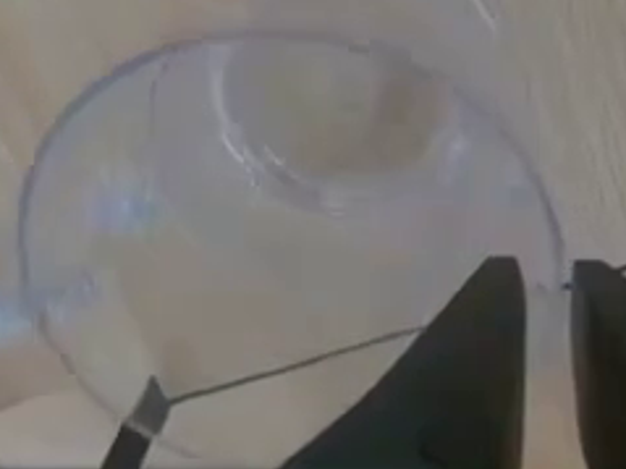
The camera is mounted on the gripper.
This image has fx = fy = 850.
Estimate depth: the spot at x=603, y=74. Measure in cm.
Approx. 18cm

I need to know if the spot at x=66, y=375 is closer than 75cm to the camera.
Yes

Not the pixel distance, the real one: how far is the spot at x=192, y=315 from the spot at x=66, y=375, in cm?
Approx. 9cm

